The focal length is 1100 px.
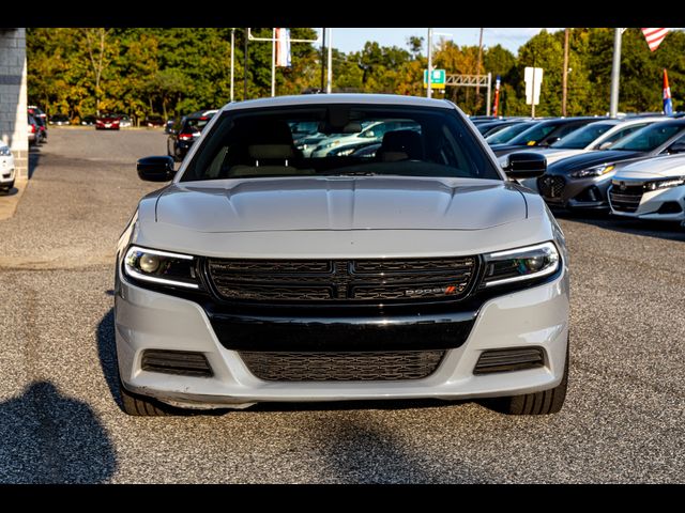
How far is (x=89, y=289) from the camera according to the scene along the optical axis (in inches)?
355

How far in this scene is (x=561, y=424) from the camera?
15.7ft

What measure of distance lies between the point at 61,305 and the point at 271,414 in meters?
3.68

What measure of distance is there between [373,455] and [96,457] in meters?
1.08

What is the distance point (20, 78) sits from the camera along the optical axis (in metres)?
24.5

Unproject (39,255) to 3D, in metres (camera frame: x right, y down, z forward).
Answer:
(-3.18, -0.01, 11.56)

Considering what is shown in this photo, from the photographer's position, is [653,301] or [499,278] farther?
[653,301]

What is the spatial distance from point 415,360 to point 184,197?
4.69ft

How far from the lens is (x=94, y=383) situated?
5.61m

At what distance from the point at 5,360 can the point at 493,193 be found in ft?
9.67

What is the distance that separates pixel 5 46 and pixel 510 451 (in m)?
22.1

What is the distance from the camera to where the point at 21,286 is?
9188mm

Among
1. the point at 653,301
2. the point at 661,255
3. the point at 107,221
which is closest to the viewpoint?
the point at 653,301

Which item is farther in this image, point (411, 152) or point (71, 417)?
point (411, 152)

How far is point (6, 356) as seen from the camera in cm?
627

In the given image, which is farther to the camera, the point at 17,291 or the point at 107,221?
the point at 107,221

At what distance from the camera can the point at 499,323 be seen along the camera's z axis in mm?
4246

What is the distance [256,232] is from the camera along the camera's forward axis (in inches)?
172

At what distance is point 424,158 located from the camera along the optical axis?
5891 millimetres

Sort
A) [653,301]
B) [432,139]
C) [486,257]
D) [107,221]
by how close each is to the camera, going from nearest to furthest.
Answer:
[486,257]
[432,139]
[653,301]
[107,221]

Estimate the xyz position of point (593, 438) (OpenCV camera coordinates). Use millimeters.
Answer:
(1042, 757, 4574)

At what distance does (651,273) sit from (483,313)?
244 inches

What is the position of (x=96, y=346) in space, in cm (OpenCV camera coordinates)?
(-146, 54, 656)
